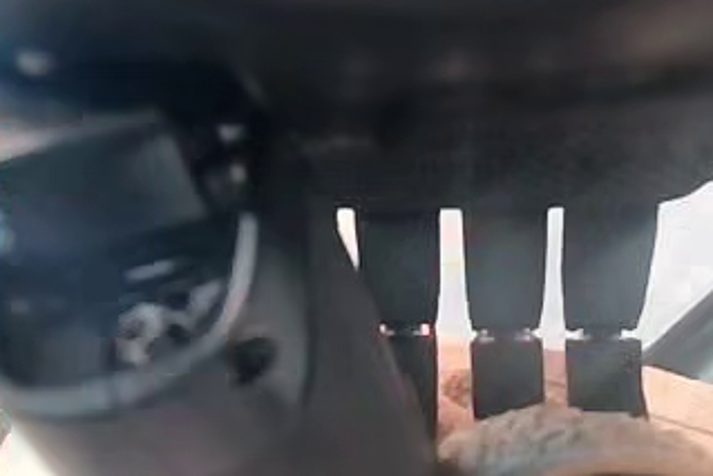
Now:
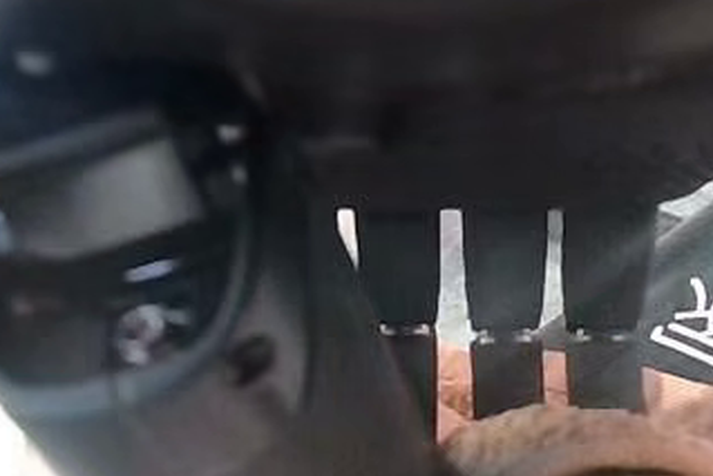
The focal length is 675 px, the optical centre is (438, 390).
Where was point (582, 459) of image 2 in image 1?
moved
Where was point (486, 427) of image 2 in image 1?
moved
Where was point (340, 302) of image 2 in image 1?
on the gripper
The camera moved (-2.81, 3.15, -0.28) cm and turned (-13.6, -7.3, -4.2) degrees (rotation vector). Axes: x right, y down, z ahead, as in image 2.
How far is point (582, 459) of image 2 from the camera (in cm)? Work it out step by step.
In image 1: it moved, so can't triangulate
Depth ~ 8.2 cm
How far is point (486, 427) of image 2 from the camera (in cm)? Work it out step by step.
In image 1: it moved, so can't triangulate
Depth ~ 9.2 cm
